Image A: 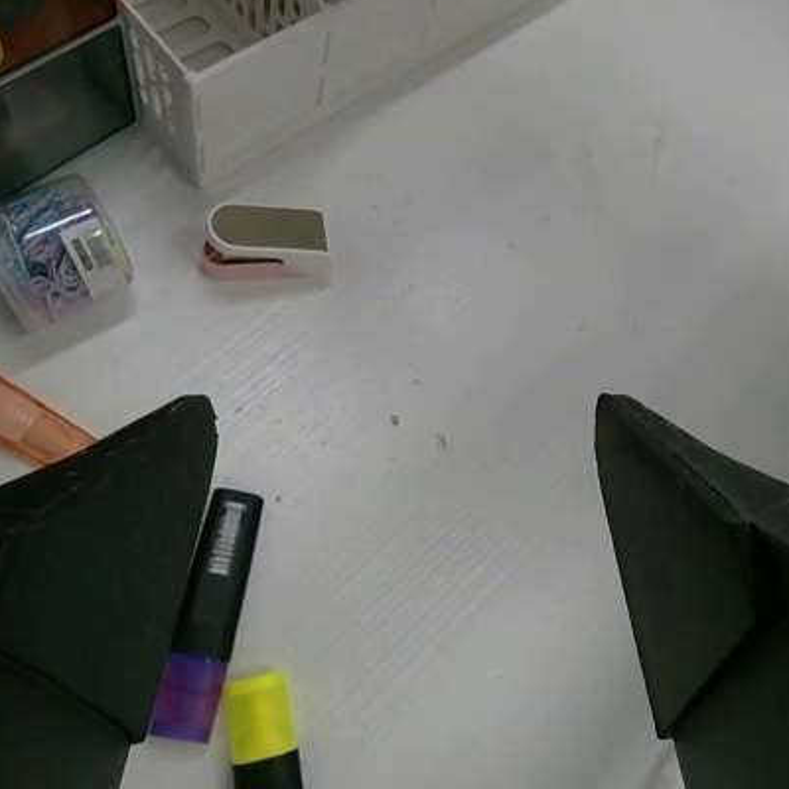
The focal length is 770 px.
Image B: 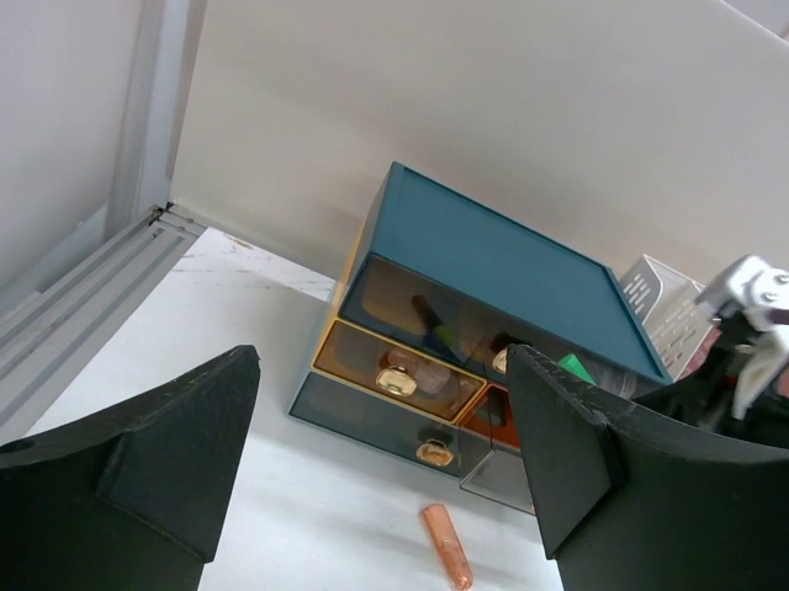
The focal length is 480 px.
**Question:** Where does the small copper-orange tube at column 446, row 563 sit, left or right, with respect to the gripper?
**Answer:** Right.

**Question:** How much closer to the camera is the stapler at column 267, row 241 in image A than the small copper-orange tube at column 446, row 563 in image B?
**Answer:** 0.086 m.

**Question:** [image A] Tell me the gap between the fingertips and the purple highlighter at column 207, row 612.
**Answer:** 0.227 m.

